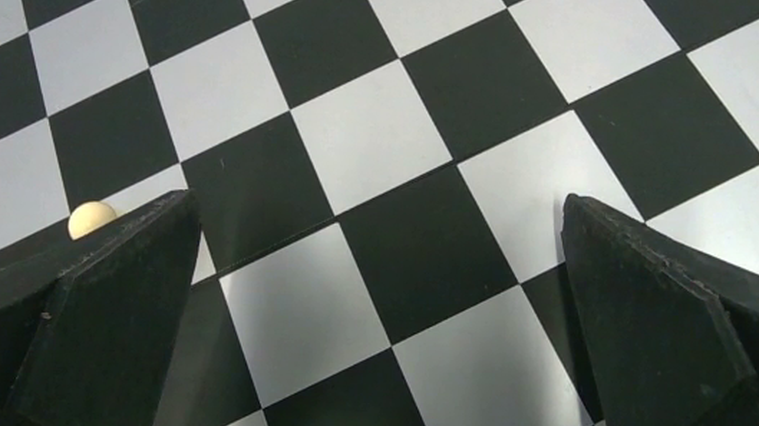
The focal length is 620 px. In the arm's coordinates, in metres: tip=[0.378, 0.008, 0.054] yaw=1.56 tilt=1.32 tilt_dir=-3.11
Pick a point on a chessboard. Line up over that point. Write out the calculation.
Chessboard: at (439, 6)
Going straight down, the gripper lands at: (389, 230)
Offset right in the picture ~ 0.016 m
Offset up in the picture ~ 0.069 m
Picture right, in the arm's axes = (cos(yaw), sin(yaw)) = (cos(1.56), sin(1.56)) = (0.011, 1.000)
Picture up, in the arm's axes = (-sin(yaw), cos(yaw)) = (-1.000, 0.011)
Move = offset right * picture right + offset up * picture up = 0.016 * (0.011, 1.000) + 0.069 * (-1.000, 0.011) = (-0.069, 0.017) m
Target = tip + move = (0.378, 0.008) + (-0.069, 0.017) = (0.309, 0.025) m
Length of the move = sqrt((-0.069)**2 + 0.017**2) = 0.071 m
Lined up before the move (within 0.02 m)? 0.071 >= 0.02, so no
